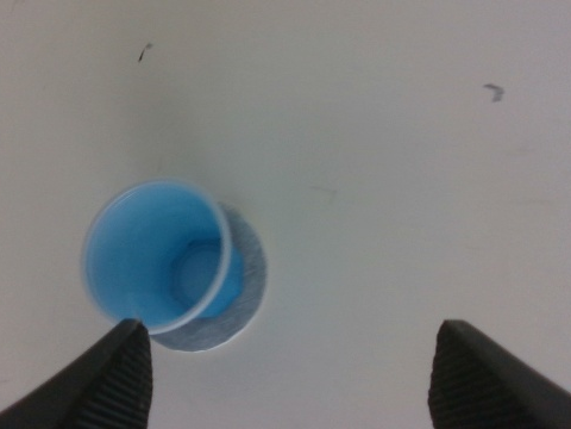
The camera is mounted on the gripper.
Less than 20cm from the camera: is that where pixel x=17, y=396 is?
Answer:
no
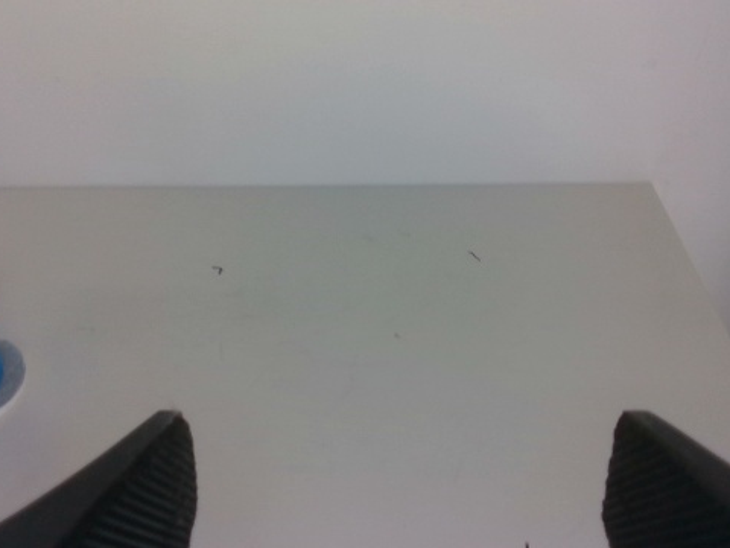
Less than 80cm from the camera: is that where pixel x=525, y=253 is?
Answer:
yes
